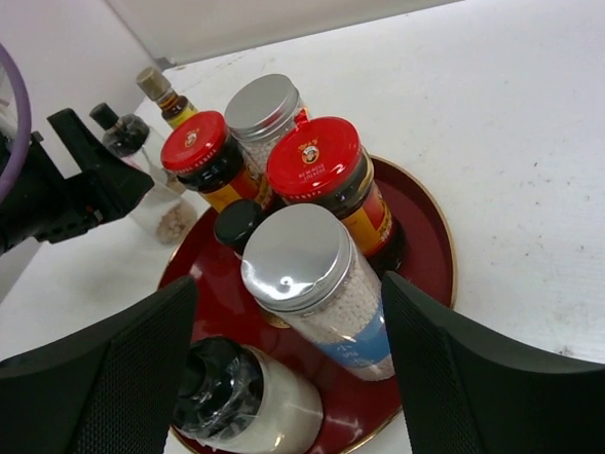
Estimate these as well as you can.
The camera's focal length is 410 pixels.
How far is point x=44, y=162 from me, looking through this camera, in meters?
0.324
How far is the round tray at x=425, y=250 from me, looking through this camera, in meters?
0.338
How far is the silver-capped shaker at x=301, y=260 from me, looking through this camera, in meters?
0.196
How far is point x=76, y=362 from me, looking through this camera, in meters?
0.072
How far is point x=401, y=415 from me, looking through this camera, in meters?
0.282
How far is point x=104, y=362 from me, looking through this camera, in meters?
0.079
